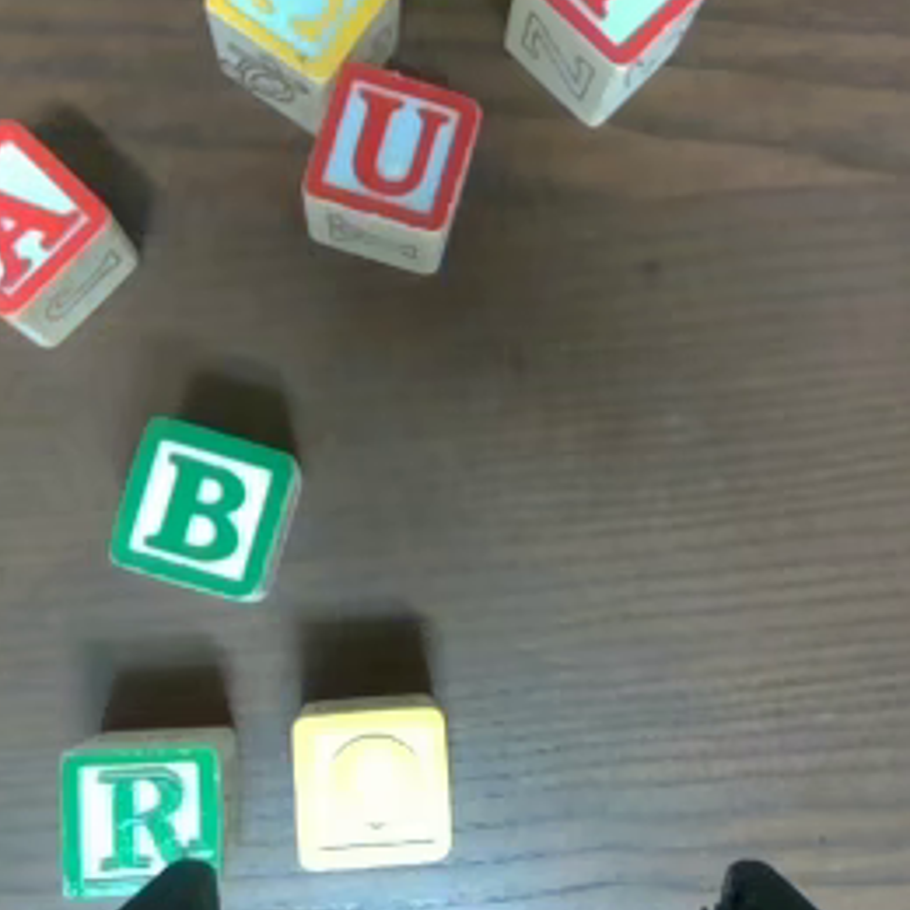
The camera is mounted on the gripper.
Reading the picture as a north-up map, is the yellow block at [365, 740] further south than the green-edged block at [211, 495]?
yes
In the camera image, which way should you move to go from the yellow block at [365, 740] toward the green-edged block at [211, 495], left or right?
left
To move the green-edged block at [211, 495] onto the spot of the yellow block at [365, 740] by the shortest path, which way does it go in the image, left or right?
right
